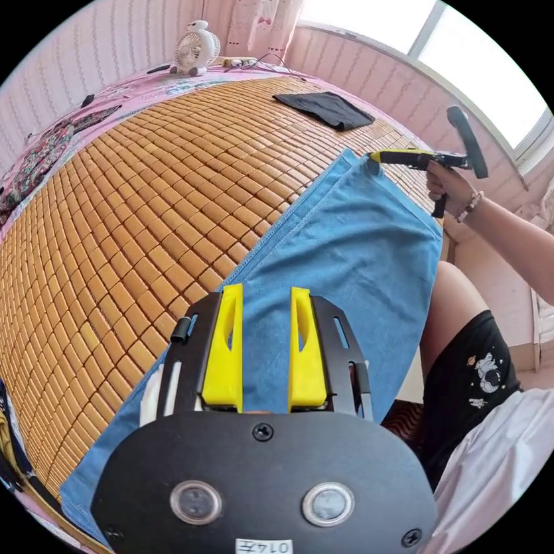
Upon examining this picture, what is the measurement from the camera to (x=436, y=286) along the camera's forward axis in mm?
319

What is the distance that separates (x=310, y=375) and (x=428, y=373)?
0.39 m

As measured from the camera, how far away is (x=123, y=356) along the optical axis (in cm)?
16.7

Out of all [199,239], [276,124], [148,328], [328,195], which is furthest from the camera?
[276,124]

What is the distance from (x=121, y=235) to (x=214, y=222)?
0.15 m

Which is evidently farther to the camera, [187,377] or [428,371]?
[428,371]

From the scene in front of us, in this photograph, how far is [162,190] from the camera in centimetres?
26.0

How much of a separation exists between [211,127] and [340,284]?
1.445ft

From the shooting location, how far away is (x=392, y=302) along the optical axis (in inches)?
9.38

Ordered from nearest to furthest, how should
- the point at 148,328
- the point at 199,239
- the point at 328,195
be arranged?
the point at 148,328 → the point at 199,239 → the point at 328,195

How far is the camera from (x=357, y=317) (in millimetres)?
221

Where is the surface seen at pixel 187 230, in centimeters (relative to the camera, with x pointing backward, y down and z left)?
(-24.2, -6.7, 12.6)

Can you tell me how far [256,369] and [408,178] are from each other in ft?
1.91

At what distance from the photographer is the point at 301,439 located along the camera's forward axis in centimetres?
4.2

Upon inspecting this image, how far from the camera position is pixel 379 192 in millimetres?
323

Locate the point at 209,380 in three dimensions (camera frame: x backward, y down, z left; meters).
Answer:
(-0.063, 0.040, 0.026)

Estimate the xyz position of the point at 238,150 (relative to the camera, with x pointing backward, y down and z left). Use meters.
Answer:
(-0.315, -0.247, 0.073)

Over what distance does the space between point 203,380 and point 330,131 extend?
0.58 meters

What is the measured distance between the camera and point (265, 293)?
8.52 inches

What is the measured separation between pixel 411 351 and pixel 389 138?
2.266 feet

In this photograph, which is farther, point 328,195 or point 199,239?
point 328,195

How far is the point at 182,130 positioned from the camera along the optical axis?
0.32 meters

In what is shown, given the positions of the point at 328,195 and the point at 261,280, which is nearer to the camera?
the point at 261,280
